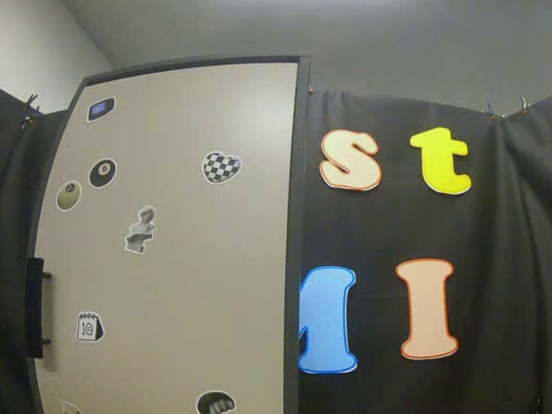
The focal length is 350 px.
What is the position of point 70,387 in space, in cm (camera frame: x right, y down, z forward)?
(-29.0, 24.5, 33.2)

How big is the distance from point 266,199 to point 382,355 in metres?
0.722

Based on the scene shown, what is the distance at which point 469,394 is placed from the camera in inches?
27.79

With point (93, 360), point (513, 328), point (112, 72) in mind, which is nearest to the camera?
point (93, 360)

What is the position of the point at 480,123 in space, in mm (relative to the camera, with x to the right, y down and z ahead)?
(745, -409, 1089)

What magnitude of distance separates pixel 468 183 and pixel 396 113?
14.84 inches

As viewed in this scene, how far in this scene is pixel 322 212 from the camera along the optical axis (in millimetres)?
1023

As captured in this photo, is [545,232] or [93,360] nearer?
[93,360]

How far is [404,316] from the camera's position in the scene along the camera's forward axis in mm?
872

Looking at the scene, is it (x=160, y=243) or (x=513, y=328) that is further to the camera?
(x=513, y=328)

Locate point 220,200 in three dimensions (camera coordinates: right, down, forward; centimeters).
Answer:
(-6.7, -1.1, 40.7)

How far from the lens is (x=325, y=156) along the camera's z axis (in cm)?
109.3

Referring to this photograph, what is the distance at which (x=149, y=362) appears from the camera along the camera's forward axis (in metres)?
0.343

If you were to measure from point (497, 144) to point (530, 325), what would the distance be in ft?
2.410

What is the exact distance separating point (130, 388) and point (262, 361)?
0.177m

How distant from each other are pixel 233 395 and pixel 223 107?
1.374 ft

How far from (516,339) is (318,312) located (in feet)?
1.969

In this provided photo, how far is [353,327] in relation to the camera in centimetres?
87.3

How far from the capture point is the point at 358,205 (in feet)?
3.331

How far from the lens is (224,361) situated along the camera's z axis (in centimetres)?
34.0

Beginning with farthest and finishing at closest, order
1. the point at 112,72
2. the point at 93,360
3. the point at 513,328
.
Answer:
the point at 513,328, the point at 112,72, the point at 93,360

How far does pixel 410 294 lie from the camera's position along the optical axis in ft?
2.913
